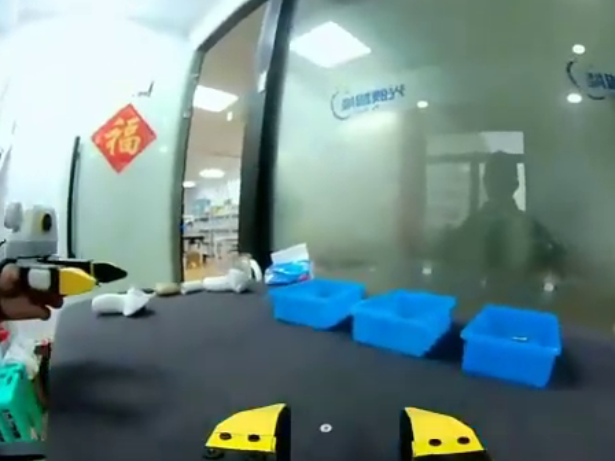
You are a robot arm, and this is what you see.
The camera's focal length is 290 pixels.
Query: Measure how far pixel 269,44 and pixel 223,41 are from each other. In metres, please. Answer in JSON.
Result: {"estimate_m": 0.856}
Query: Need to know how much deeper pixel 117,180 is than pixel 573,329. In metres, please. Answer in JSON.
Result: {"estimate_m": 1.127}
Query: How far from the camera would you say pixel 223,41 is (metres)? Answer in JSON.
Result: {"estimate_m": 1.583}
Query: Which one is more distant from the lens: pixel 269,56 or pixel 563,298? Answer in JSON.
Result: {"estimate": "pixel 269,56"}
